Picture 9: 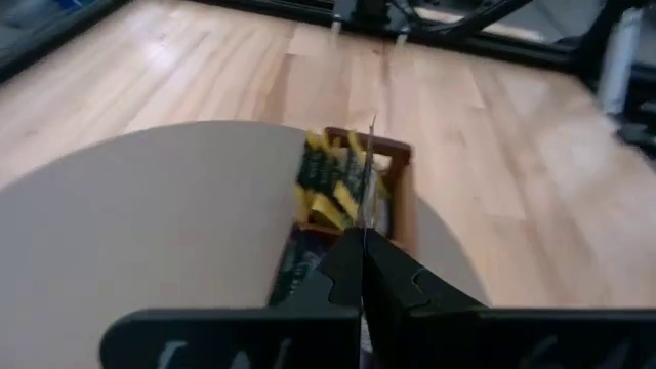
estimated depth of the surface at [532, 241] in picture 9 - 289 mm
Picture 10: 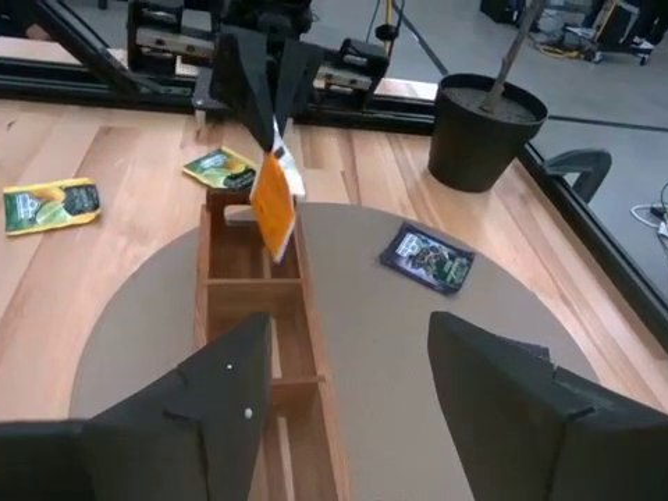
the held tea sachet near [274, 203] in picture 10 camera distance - 283 mm
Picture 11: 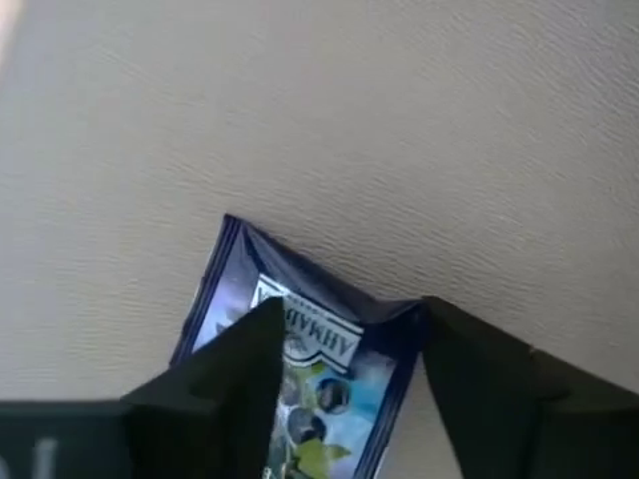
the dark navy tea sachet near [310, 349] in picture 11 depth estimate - 94 mm
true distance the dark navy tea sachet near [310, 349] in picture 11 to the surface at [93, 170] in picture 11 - 74 mm
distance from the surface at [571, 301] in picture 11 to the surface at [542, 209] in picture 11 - 24 mm
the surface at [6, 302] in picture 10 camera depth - 311 mm
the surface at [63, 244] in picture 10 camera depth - 361 mm
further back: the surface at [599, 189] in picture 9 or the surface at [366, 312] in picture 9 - The surface at [599, 189] in picture 9
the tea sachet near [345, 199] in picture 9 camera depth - 205 mm
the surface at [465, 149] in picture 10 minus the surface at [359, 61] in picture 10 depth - 139 mm
